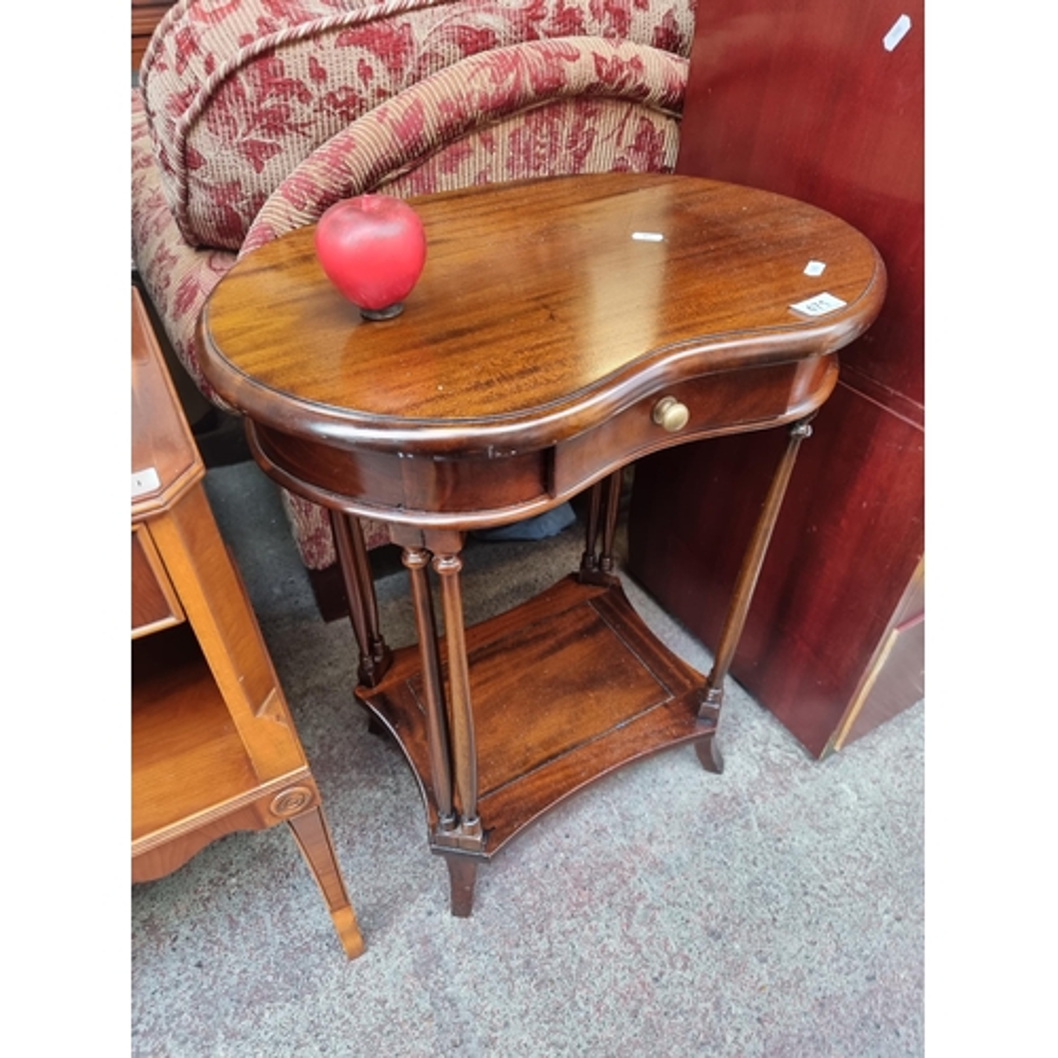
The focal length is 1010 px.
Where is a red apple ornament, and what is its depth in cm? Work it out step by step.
Location: (371, 252)
Edge pixels: (356, 197), (390, 318)
Span in the image = sqrt((390 - 356)^2 + (318 - 197)^2) = 126 px
Real span ≈ 9.4 cm
Distance = focal length * real span / span in the image = 1010 * 9.4 / 126 = 75.3 cm
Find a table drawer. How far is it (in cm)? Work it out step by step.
Location: (151, 589)
Edge pixels: (140, 525), (157, 629)
Span in the image = sqrt((157 - 140)^2 + (629 - 525)^2) = 105 px
Real span ≈ 7.6 cm
Distance = focal length * real span / span in the image = 1010 * 7.6 / 105 = 73.1 cm
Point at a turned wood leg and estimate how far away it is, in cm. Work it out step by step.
Location: (460, 743)
Edge pixels: (451, 549), (464, 917)
Span in the image = sqrt((464 - 451)^2 + (917 - 549)^2) = 368 px
Real span ≈ 36.3 cm
Distance = focal length * real span / span in the image = 1010 * 36.3 / 368 = 99.6 cm
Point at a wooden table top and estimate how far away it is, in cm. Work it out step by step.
Location: (536, 314)
Edge pixels: (206, 371), (879, 257)
Span in the image = sqrt((879 - 206)^2 + (371 - 257)^2) = 683 px
Real span ≈ 55.0 cm
Distance = focal length * real span / span in the image = 1010 * 55.0 / 683 = 81.3 cm
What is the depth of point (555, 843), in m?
1.207
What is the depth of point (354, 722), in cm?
135.0
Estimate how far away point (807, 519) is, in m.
1.181
